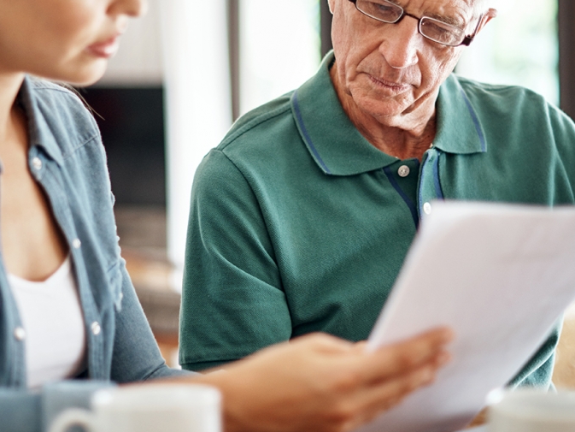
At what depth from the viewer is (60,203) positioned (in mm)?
1145

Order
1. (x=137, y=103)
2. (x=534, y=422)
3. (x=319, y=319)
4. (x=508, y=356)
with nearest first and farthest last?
(x=534, y=422), (x=508, y=356), (x=319, y=319), (x=137, y=103)

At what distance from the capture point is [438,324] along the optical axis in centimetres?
80

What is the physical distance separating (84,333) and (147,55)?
3.85 metres

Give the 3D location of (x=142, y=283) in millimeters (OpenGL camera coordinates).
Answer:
(-567, -262, -4115)

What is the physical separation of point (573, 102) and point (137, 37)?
6.93 ft

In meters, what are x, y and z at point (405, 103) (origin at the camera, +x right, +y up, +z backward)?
(0.17, 0.16, -1.52)

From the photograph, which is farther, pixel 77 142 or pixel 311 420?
pixel 77 142

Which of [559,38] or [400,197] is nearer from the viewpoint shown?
[400,197]

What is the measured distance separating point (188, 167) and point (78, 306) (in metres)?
3.58

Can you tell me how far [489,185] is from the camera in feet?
5.12

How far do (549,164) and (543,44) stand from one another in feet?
7.82

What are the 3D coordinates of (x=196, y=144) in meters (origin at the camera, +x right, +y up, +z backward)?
(-0.40, 0.32, -4.63)

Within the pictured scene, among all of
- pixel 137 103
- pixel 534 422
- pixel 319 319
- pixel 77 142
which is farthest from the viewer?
pixel 137 103

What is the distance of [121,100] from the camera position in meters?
4.67

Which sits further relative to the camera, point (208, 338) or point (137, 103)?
point (137, 103)

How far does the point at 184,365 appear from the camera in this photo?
4.57ft

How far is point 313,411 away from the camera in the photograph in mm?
779

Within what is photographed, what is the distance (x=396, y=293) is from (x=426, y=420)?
276mm

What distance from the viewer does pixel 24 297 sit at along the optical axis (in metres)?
1.06

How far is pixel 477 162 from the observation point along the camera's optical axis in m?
1.57

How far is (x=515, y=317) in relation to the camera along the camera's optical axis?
0.89 m

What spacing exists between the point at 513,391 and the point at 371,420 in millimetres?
134
